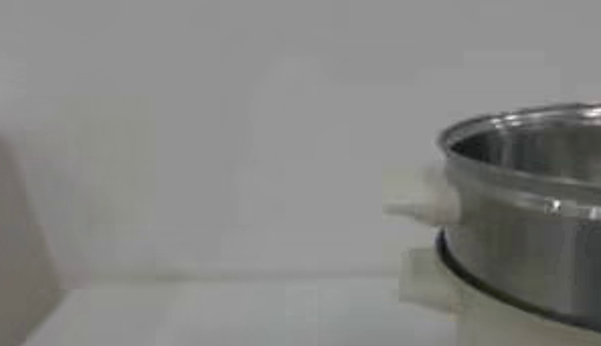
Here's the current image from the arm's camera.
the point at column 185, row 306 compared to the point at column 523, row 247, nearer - The point at column 523, row 247.
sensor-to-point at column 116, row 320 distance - 0.737 meters.
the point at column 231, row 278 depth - 0.800 meters.
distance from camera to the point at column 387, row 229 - 0.771 meters.
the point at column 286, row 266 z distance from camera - 0.785 meters.
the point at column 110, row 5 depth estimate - 0.740 meters.
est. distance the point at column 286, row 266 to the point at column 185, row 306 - 0.127 meters.
